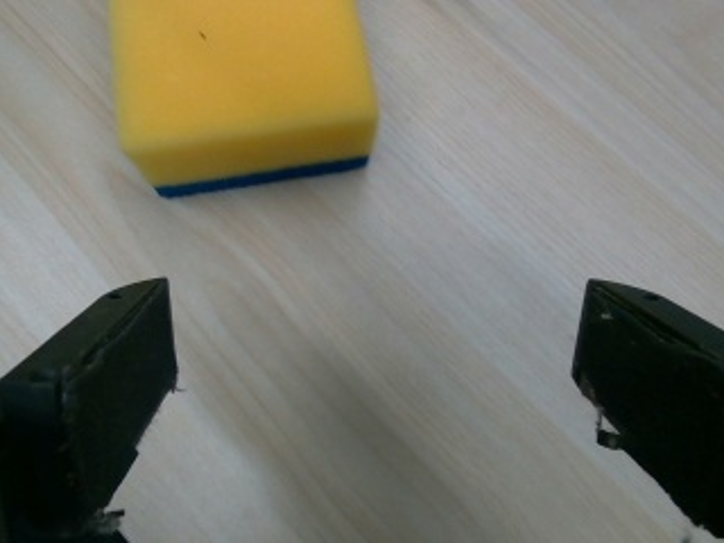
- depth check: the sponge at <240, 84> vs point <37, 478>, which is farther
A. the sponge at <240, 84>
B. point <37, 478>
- A
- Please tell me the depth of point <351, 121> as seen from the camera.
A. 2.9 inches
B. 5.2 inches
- B
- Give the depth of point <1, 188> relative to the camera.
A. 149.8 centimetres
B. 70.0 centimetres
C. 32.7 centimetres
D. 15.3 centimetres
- D
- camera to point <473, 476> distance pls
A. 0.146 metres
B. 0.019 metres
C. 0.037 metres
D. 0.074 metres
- A
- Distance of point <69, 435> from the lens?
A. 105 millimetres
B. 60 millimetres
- B
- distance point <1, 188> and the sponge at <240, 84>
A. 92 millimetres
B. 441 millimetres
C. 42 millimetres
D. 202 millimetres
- A
